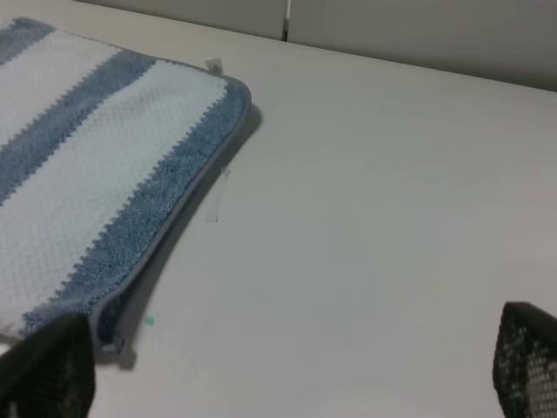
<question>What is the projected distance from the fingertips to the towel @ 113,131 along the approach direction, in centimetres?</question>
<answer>40.5 centimetres forward.</answer>
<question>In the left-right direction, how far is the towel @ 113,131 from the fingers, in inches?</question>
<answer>Best guess: 6.4 inches left.</answer>
